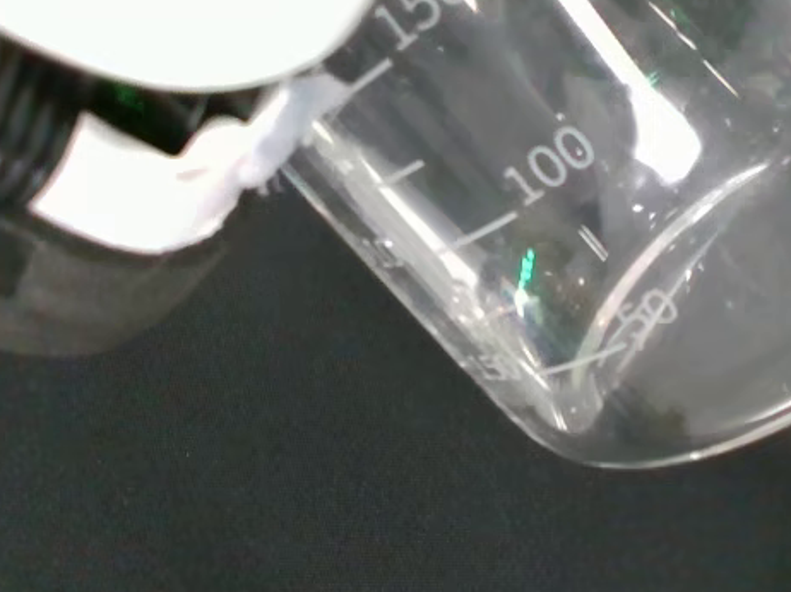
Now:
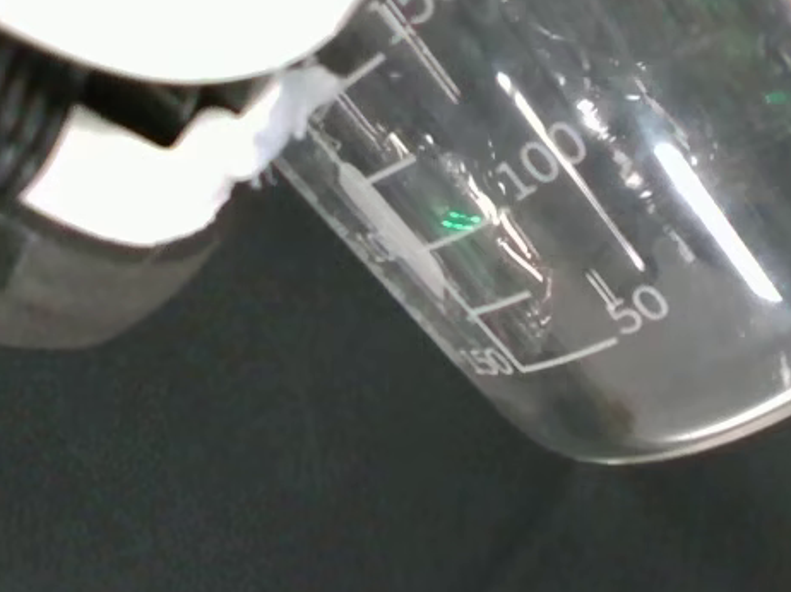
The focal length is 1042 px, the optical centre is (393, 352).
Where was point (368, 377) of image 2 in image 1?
[520, 472]
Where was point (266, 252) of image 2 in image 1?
[395, 347]
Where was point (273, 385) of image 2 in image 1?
[416, 485]
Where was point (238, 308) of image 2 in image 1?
[372, 406]
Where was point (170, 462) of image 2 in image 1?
[314, 572]
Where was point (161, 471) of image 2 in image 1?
[306, 581]
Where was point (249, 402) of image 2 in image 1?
[392, 505]
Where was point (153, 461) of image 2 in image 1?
[296, 570]
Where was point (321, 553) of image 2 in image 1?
out of view
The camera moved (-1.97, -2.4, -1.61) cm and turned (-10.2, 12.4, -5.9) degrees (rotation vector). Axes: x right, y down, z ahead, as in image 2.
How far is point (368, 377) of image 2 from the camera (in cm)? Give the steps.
In image 1: (520, 472)
Lens distortion: small
Corrected for the turn = (520, 472) rotated by (10.2, -12.4, 5.9) degrees = (290, 286)
Shift in y = 286 - 377 = -91 px
Pixels from centre = 286 - 352 = -66 px
Depth = (focal length * move down - pixels from centre * move ahead) / shift = (1042 * (-2.4) - (-66) * (-1.61)) / (-91) = (-2500.8 - 106.26) / (-91) = -2607.06 / (-91) = 28.6 cm
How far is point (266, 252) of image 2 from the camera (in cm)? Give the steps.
In image 1: (395, 347)
Lens distortion: small
Corrected for the turn = (395, 347) rotated by (10.2, -12.4, 5.9) degrees = (174, 145)
Shift in y = 145 - 252 = -107 px
Pixels from centre = 145 - 352 = -207 px
Depth = (focal length * move down - pixels from centre * move ahead) / shift = (1042 * (-2.4) - (-207) * (-1.61)) / (-107) = (-2500.8 - 333.27) / (-107) = -2834.07 / (-107) = 26.5 cm
